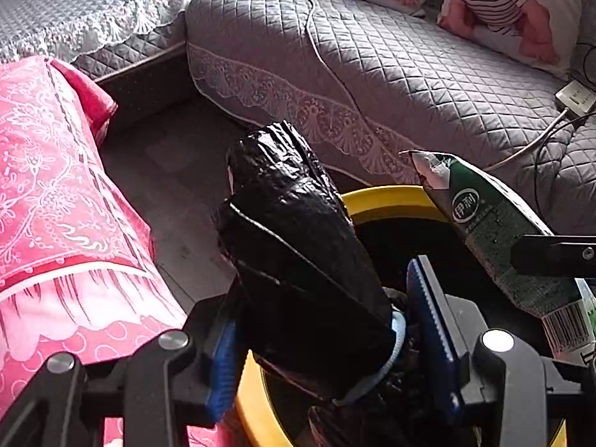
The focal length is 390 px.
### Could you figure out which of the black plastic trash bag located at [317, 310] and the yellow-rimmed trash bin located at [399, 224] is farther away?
yellow-rimmed trash bin

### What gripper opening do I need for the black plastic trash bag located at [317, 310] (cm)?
3.3

